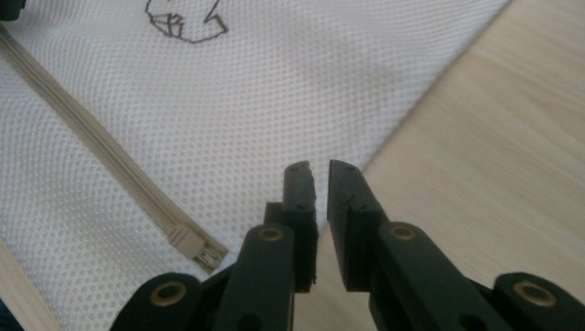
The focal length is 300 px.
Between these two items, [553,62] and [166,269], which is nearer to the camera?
[166,269]

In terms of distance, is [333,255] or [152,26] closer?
[333,255]

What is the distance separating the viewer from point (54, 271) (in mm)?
140

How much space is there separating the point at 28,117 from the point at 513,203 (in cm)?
26.3

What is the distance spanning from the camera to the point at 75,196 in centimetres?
15.4

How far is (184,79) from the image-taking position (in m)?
0.18

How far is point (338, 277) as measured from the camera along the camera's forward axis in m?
0.14

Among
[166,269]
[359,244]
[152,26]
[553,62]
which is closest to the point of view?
[359,244]

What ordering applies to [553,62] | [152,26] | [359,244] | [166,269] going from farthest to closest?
[152,26] > [553,62] > [166,269] > [359,244]

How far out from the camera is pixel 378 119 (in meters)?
0.15

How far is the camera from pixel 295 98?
16.5 cm

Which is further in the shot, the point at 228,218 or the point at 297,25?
the point at 297,25

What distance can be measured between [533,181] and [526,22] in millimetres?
91

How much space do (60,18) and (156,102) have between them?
108 millimetres

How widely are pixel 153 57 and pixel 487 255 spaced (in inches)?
8.27

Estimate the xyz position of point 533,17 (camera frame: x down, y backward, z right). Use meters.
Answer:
(-0.082, -0.165, 0.134)

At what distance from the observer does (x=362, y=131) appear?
6.04 inches

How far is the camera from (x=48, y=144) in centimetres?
16.4

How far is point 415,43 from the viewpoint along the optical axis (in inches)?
6.51

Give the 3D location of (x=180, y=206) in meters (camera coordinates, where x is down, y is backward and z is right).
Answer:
(0.020, -0.148, -0.055)

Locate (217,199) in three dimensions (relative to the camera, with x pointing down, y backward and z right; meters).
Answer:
(0.016, -0.144, -0.036)

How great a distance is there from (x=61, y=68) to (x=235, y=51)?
0.11 metres

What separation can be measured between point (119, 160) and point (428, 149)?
0.16 metres
